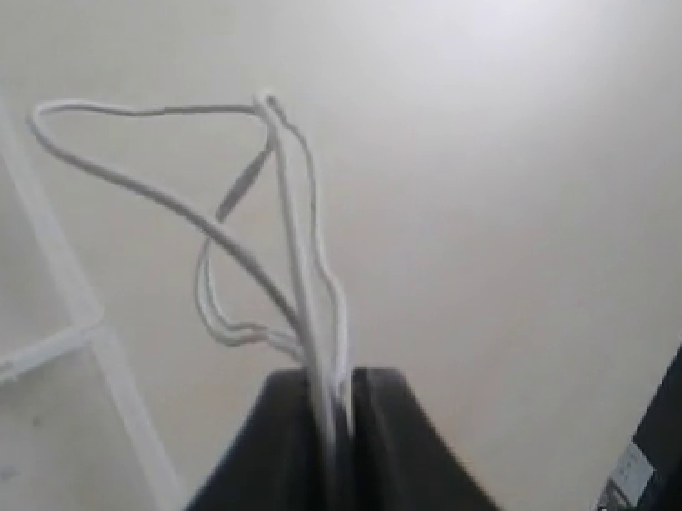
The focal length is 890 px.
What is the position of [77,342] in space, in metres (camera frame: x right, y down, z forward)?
(-0.088, 0.029, 0.301)

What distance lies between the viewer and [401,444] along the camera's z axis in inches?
3.75

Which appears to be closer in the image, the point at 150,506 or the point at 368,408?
the point at 368,408

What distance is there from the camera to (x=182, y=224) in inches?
13.15

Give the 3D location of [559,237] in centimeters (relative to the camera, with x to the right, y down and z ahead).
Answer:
(10.7, -0.9, 44.1)

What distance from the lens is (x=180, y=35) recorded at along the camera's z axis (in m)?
0.357

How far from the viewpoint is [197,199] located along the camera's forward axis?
0.340 m

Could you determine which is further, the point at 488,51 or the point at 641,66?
the point at 641,66

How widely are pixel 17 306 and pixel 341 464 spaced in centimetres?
22.2

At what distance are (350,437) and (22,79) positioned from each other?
259 millimetres

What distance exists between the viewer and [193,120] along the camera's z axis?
34.9 cm

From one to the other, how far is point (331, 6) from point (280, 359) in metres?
0.168

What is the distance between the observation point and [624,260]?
0.463 m

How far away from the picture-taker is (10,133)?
30.8 centimetres

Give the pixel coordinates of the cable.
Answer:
(222, 191)

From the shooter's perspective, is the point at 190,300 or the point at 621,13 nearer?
the point at 190,300

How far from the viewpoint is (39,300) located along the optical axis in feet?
0.976

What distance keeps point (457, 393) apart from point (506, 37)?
0.195 meters
